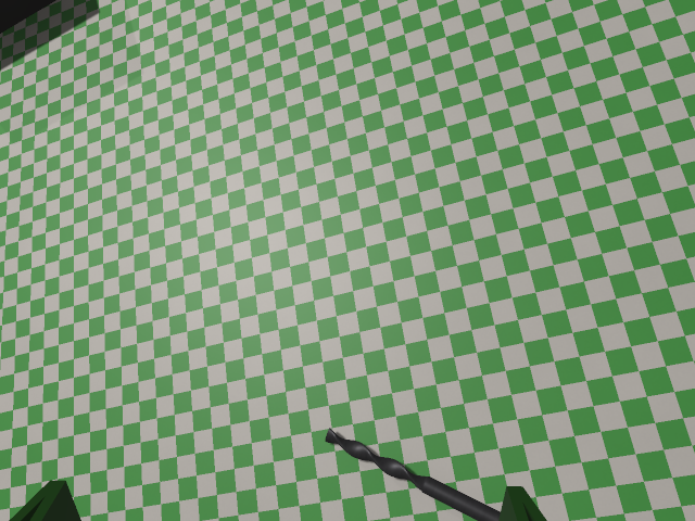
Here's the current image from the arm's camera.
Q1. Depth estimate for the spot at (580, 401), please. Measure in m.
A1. Approx. 0.194 metres.

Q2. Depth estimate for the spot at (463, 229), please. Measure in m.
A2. Approx. 0.223 metres.

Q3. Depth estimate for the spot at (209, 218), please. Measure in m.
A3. Approx. 0.260 metres.

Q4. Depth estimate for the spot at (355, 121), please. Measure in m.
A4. Approx. 0.250 metres.

